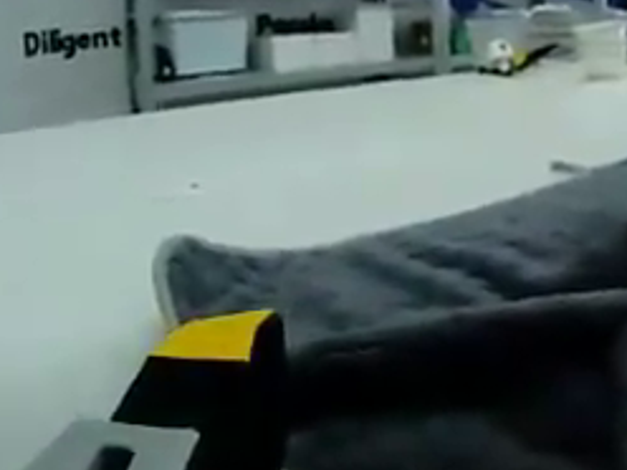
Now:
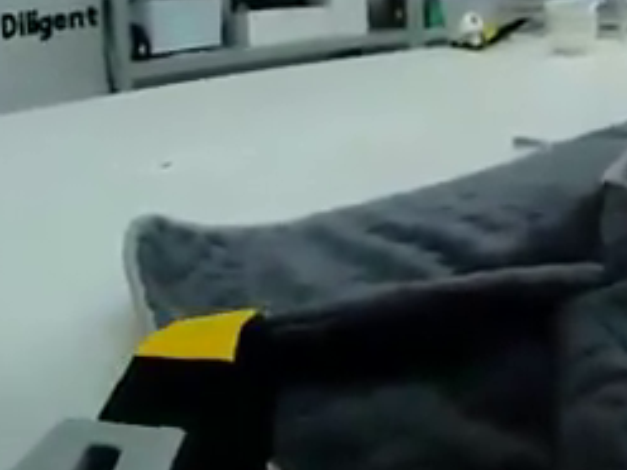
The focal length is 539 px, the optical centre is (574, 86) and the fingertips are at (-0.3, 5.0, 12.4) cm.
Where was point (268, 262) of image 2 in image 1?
[305, 287]
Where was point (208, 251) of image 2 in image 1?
[242, 274]
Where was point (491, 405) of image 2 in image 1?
[549, 437]
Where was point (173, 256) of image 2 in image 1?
[205, 278]
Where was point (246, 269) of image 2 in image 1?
[282, 293]
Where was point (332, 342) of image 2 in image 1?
[378, 371]
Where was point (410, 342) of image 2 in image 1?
[462, 371]
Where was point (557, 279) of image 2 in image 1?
[612, 304]
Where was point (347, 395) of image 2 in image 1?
[396, 427]
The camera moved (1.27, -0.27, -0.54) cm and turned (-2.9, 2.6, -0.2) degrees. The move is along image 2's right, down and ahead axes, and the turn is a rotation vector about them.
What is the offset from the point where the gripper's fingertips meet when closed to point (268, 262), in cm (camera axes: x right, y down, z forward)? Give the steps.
Same point in image 1: (305, 287)
Lens distortion: too large to triangulate
Depth by eye ≈ 22.2 cm
Right of the camera ≈ -15.0 cm
Down from the camera ≈ 8.6 cm
From the fingertips = (right, down, depth) - fingertips = (-15.0, 8.6, 22.2) - (-0.3, 5.0, 12.4) = (-14.7, 3.6, 9.8) cm
Is that point where the fingertips would close? no
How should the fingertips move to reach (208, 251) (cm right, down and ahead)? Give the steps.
Same point in image 1: (242, 274)
Lens distortion: too large to triangulate
Depth by eye ≈ 21.7 cm
Right of the camera ≈ -18.6 cm
Down from the camera ≈ 8.4 cm
From the fingertips = (right, down, depth) - fingertips = (-18.6, 8.4, 21.7) - (-0.3, 5.0, 12.4) = (-18.3, 3.4, 9.3) cm
Is that point where the fingertips would close? no
